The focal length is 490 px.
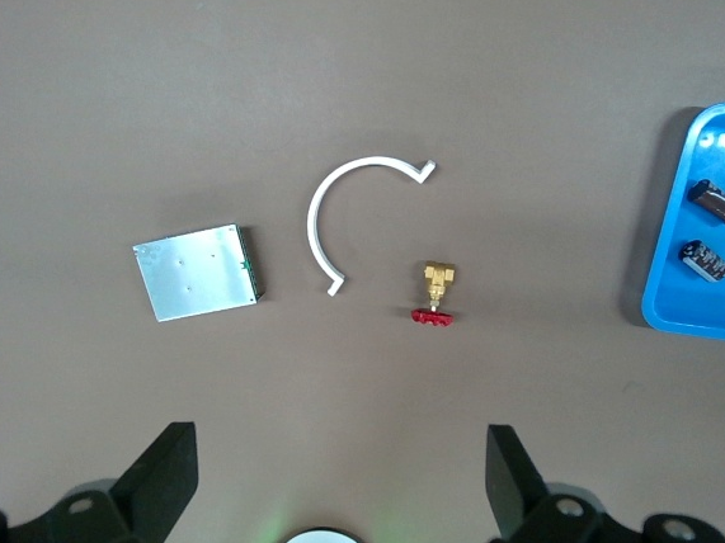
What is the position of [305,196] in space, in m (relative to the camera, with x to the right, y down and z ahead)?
(-0.069, -0.091, 0.595)

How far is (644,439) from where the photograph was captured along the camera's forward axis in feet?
2.13

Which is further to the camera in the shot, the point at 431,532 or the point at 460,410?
the point at 431,532

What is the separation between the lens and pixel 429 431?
665mm

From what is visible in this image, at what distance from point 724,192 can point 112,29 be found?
73.1 cm

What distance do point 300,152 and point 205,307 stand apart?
8.62 inches

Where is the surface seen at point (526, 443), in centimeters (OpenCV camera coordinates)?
(22.1, 23.2, 66.0)

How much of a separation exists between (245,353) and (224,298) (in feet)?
0.31

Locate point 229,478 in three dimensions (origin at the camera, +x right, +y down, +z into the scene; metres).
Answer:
(-0.189, 0.295, 0.704)

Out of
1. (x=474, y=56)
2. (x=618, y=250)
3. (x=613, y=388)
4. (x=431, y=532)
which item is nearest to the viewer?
(x=474, y=56)

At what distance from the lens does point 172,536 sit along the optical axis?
0.74 meters

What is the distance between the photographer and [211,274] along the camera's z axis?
0.59m

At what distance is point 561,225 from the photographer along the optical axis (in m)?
0.58

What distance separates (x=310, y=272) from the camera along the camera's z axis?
2.031 feet

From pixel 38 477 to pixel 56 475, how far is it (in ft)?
0.09

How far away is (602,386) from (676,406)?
102mm

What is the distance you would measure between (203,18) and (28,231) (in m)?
0.35

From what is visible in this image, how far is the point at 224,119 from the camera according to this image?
57.9 centimetres

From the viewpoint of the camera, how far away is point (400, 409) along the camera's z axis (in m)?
0.66

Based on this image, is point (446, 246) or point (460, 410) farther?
point (460, 410)

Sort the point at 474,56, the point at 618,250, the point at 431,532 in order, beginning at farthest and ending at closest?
the point at 431,532 > the point at 618,250 > the point at 474,56

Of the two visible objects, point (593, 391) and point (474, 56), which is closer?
point (474, 56)

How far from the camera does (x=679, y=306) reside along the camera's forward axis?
0.60 meters
